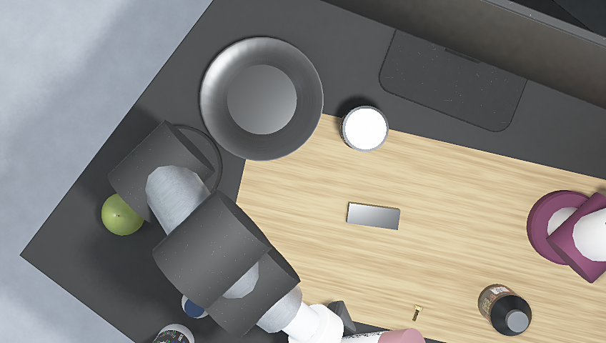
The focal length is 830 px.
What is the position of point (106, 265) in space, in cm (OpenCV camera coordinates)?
(-31.1, 14.9, 130.8)

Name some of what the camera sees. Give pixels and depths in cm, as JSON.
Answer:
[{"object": "plate", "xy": [261, 98], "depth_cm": 129.0}, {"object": "block", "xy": [373, 215], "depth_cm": 126.8}]

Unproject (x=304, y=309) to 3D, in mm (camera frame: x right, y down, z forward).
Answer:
(1, 184, 1107)

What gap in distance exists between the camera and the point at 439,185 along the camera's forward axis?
51.22 inches

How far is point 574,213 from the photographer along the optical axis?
3.813 ft

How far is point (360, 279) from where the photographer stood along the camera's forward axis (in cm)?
130.9

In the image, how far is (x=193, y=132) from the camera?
1263 mm

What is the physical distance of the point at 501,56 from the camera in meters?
1.080

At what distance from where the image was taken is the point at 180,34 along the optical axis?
1.961 metres

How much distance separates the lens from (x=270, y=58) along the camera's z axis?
50.50 inches

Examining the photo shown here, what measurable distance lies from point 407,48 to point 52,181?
1.055 metres

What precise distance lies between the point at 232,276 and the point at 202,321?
37.3cm

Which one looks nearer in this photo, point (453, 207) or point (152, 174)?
point (152, 174)

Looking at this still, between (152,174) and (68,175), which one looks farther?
(68,175)

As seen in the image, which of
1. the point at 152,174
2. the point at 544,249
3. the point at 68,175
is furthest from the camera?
the point at 68,175

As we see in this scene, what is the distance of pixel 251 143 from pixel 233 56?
0.138 metres

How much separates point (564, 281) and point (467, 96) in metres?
0.333

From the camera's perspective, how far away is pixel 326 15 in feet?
4.227
